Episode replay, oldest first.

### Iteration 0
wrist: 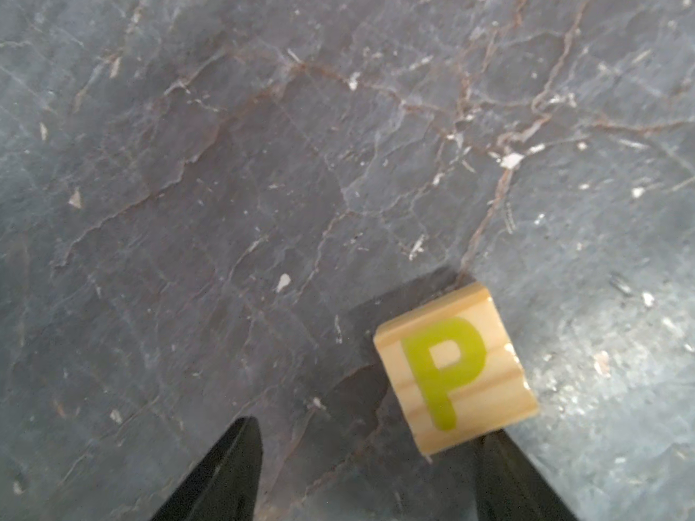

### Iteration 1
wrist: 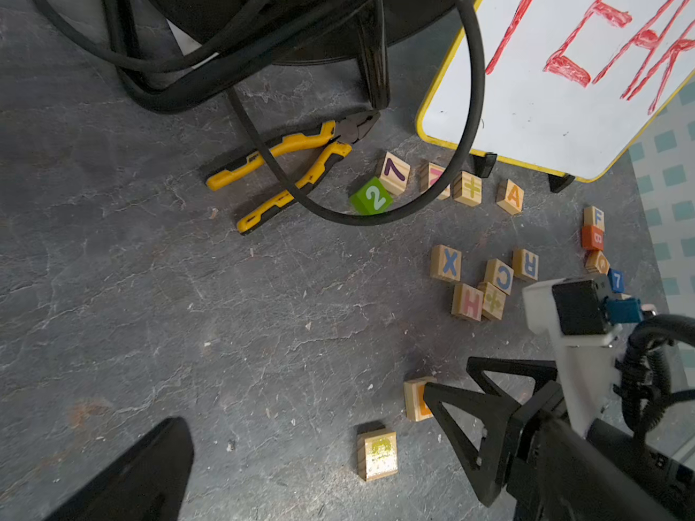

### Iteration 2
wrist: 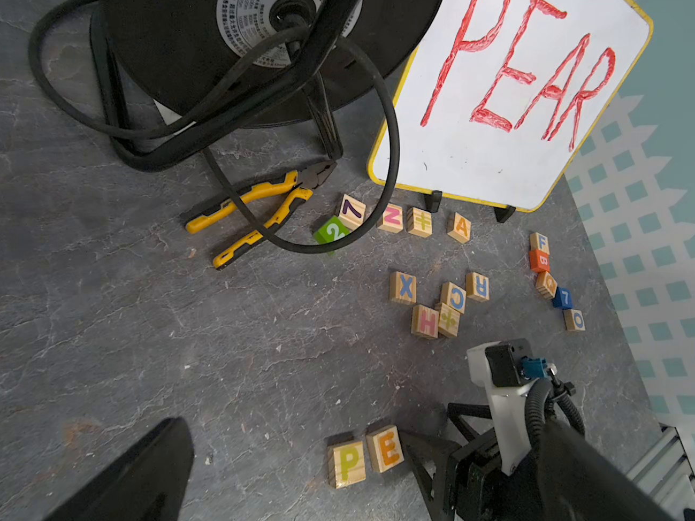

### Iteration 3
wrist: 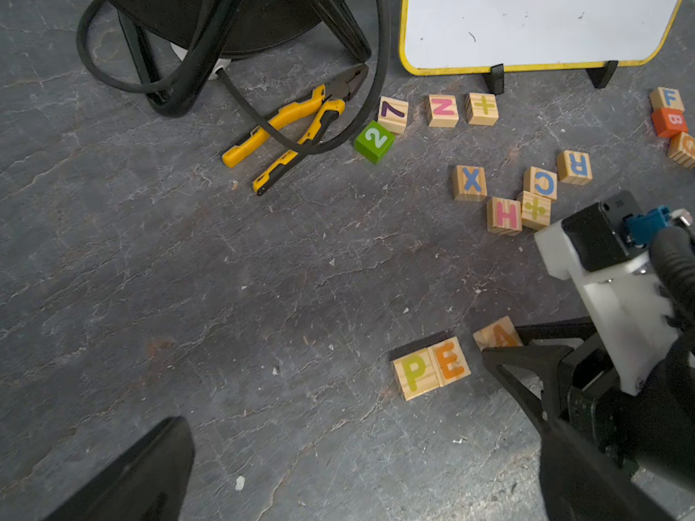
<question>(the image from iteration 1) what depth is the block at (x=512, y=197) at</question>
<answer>It's 0.423m away.</answer>
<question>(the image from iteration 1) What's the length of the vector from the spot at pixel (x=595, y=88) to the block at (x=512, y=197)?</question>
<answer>About 0.139m.</answer>
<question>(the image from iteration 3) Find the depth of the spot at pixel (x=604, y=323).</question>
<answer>The spot at pixel (x=604, y=323) sits about 0.192m away.</answer>
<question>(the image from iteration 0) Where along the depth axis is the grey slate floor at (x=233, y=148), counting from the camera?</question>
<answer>It's roughly 0.107m from the lens.</answer>
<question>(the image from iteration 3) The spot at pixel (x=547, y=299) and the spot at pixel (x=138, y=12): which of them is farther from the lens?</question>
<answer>The spot at pixel (x=547, y=299) is the farther one.</answer>
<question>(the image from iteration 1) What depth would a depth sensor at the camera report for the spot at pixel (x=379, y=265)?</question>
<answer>Estimated at 0.338m.</answer>
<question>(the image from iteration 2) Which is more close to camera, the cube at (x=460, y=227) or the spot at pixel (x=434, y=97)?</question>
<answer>That would be the spot at pixel (x=434, y=97).</answer>
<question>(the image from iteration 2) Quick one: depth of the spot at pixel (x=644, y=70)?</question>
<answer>That's 0.614m.</answer>
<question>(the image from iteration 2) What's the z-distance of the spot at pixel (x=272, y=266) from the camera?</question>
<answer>That's 0.356m.</answer>
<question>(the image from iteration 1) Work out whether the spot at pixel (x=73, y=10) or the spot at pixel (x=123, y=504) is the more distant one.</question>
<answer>It would be the spot at pixel (x=73, y=10).</answer>
